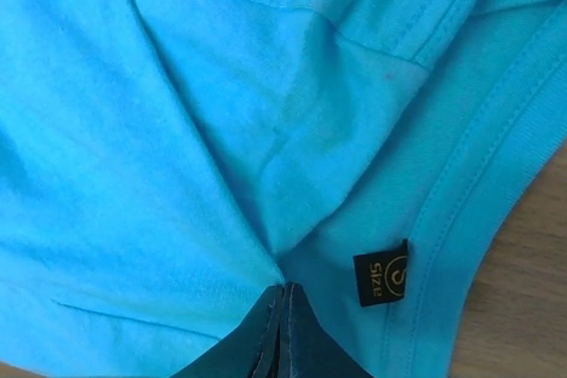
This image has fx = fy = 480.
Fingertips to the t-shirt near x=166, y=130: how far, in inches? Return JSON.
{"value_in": 2.6}
